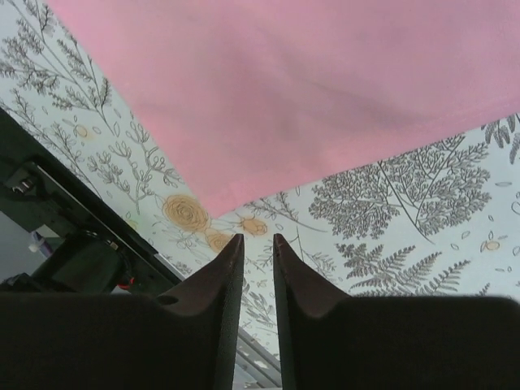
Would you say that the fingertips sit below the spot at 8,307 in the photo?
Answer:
no
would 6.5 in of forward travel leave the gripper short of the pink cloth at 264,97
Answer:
no
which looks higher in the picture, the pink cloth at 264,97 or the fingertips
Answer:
the pink cloth at 264,97
